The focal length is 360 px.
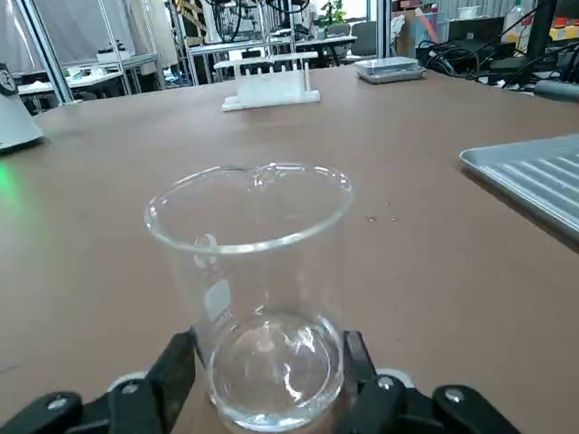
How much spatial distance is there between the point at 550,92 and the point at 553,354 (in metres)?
0.613

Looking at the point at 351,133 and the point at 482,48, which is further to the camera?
the point at 482,48

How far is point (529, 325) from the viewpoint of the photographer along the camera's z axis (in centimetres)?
18.8

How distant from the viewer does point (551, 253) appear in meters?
0.238

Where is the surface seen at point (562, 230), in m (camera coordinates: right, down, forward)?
(0.200, 0.010, 0.256)

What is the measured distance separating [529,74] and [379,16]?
0.641 m

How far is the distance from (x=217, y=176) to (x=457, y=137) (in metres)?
0.406

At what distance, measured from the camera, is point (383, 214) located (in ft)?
1.015

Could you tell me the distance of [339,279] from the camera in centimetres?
22.5

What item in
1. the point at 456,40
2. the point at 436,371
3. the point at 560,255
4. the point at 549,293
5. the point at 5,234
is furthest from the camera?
the point at 456,40

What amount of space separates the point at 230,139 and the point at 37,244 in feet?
1.081

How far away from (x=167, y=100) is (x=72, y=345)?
0.984 meters

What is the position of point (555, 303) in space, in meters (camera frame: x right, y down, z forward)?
(0.151, 0.049, 0.199)

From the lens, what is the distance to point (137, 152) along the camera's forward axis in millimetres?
580

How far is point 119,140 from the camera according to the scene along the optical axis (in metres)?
0.675

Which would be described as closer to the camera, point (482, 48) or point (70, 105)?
point (482, 48)

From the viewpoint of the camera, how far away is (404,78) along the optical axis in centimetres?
89.3

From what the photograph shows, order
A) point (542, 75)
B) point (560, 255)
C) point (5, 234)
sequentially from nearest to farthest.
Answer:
point (560, 255) < point (5, 234) < point (542, 75)

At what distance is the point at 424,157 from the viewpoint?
0.419 m

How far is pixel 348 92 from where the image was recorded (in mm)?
841

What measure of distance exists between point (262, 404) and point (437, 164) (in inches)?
12.98

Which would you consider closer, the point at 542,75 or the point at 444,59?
the point at 542,75

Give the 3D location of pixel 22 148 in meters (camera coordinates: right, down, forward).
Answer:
(-0.533, -0.136, 0.702)
